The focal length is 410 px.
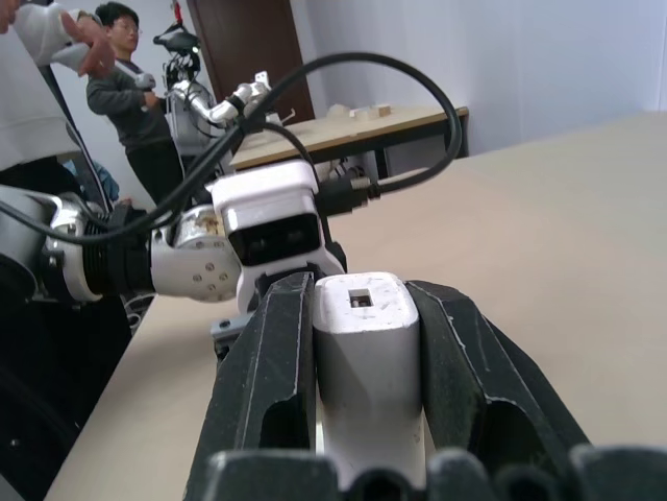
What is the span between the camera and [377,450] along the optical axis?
91 mm

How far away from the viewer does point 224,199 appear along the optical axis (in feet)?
0.604

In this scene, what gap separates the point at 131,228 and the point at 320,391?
161 millimetres

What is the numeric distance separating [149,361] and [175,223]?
0.383 feet

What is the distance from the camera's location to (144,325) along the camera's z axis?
14.76 inches

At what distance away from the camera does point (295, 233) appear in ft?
0.659

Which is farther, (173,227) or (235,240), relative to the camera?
(173,227)

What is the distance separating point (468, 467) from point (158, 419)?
0.247m

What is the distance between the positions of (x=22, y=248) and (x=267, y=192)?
0.177 meters

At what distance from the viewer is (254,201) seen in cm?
18.6

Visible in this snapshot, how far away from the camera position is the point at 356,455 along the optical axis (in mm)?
91

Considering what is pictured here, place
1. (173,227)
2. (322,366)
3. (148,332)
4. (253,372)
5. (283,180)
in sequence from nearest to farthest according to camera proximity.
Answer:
(253,372)
(322,366)
(283,180)
(173,227)
(148,332)

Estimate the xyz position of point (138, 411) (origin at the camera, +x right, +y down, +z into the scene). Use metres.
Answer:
(-0.122, 0.104, 0.263)

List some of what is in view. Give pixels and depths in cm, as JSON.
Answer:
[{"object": "white charger", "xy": [365, 361], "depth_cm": 8.1}]

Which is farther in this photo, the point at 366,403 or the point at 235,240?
the point at 235,240

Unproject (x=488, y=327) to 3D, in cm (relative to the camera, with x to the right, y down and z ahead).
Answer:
(2.7, 1.3, 7.0)

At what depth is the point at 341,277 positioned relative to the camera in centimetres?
9.8

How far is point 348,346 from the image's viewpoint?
0.080 m
